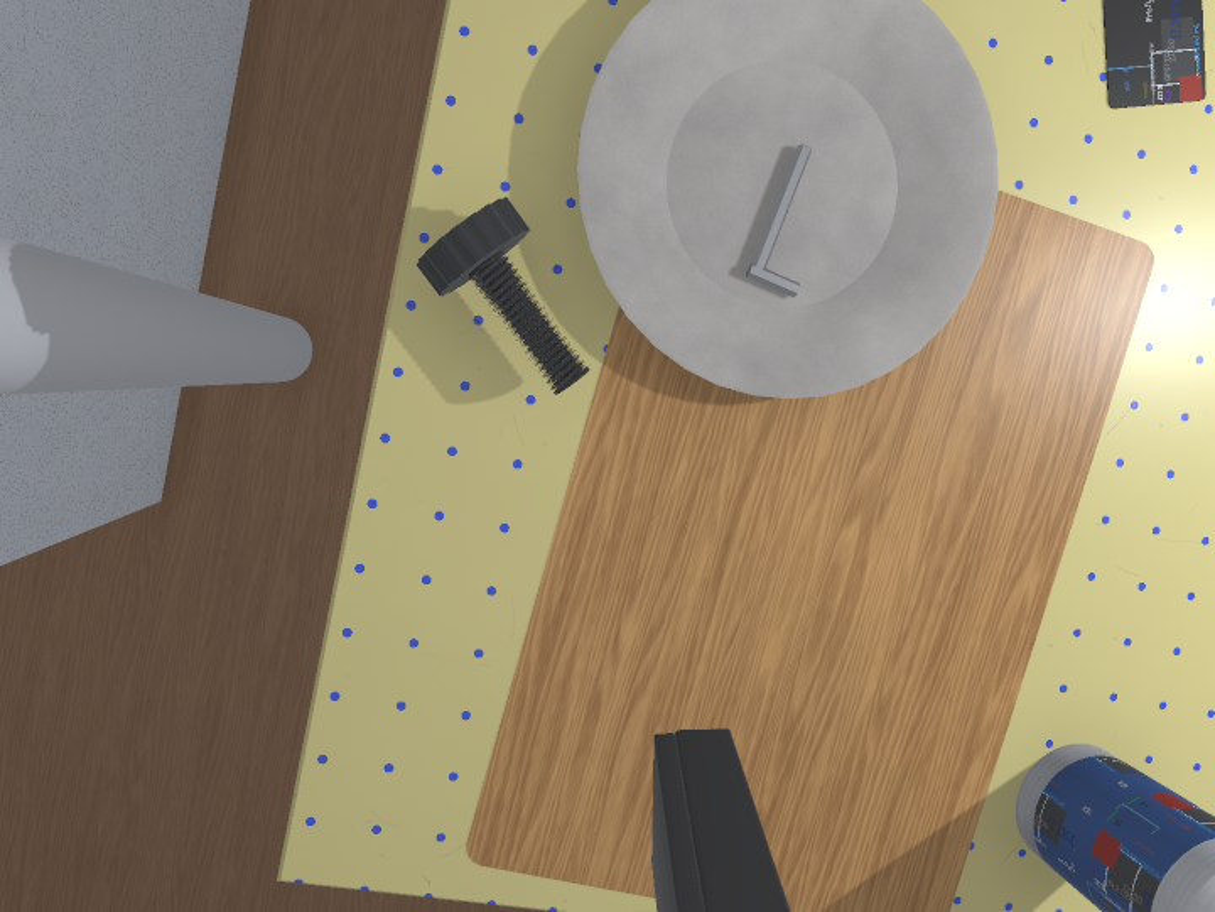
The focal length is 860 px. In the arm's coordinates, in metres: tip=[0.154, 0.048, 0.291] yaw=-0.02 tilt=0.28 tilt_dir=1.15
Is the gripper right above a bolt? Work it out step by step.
Bolt: at (495, 277)
Where the gripper would land: (445, 467)
Error right in the image ≈ 0.024 m
Error up in the image ≈ 0.084 m
Image right, in the arm's axes = (cos(yaw), sin(yaw)) = (cos(-0.02), sin(-0.02)) = (1.000, -0.020)
Image up, in the arm's axes = (-sin(yaw), cos(yaw)) = (0.020, 1.000)
Move = error right × image right + error up × image up = 0.024 × (1.000, -0.020) + 0.084 × (0.020, 1.000) = (0.026, 0.084) m
Target = tip + move = (0.154, 0.048) + (0.026, 0.084) = (0.180, 0.132) m
Distance to move = √(0.026² + 0.084²) = 0.088 m
Lined up (within 0.02 m)? 0.088 ≥ 0.02, so no
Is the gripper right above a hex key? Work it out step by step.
Hex key: at (775, 228)
Where the gripper would land: (445, 467)
Error right in the image ≈ 0.154 m
Error up in the image ≈ 0.108 m
Image right, in the arm's axes = (cos(yaw), sin(yaw)) = (cos(-0.02), sin(-0.02)) = (1.000, -0.020)
Image up, in the arm's axes = (-sin(yaw), cos(yaw)) = (0.020, 1.000)
Move = error right × image right + error up × image up = 0.154 × (1.000, -0.020) + 0.108 × (0.020, 1.000) = (0.156, 0.105) m
Target = tip + move = (0.154, 0.048) + (0.156, 0.105) = (0.310, 0.153) m
Distance to move = √(0.156² + 0.105²) = 0.188 m
Lined up (within 0.02 m)? 0.188 ≥ 0.02, so no
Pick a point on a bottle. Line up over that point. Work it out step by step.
Bottle: at (1117, 833)
Where the gripper would land: (445, 467)
Error right in the image ≈ 0.300 m
Error up in the image ≈ -0.168 m
Image right, in the arm's axes = (cos(yaw), sin(yaw)) = (cos(-0.02), sin(-0.02)) = (1.000, -0.020)
Image up, in the arm's axes = (-sin(yaw), cos(yaw)) = (0.020, 1.000)
Move = error right × image right + error up × image up = 0.300 × (1.000, -0.020) + (-0.168) × (0.020, 1.000) = (0.297, -0.174) m
Target = tip + move = (0.154, 0.048) + (0.297, -0.174) = (0.451, -0.126) m
Distance to move = √(0.297² + (-0.174)²) = 0.344 m
Lined up to begin with (within 0.02 m)? 0.344 ≥ 0.02, so no
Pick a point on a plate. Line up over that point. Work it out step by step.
Plate: at (726, 156)
Where the gripper would land: (445, 467)
Error right in the image ≈ 0.132 m
Error up in the image ≈ 0.142 m
Image right, in the arm's axes = (cos(yaw), sin(yaw)) = (cos(-0.02), sin(-0.02)) = (1.000, -0.020)
Image up, in the arm's axes = (-sin(yaw), cos(yaw)) = (0.020, 1.000)
Move = error right × image right + error up × image up = 0.132 × (1.000, -0.020) + 0.142 × (0.020, 1.000) = (0.135, 0.139) m
Target = tip + move = (0.154, 0.048) + (0.135, 0.139) = (0.289, 0.187) m
Distance to move = √(0.135² + 0.139²) = 0.194 m
Lined up to begin with (within 0.02 m)? 0.194 ≥ 0.02, so no
